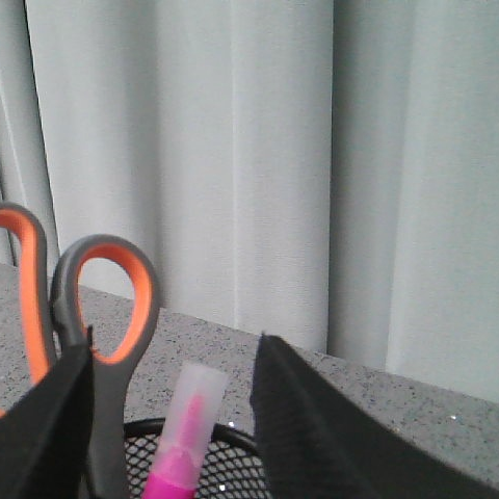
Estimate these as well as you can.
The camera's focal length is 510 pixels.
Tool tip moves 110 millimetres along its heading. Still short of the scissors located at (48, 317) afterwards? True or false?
False.
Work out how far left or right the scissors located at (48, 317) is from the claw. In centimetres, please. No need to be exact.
Left by 4 centimetres.
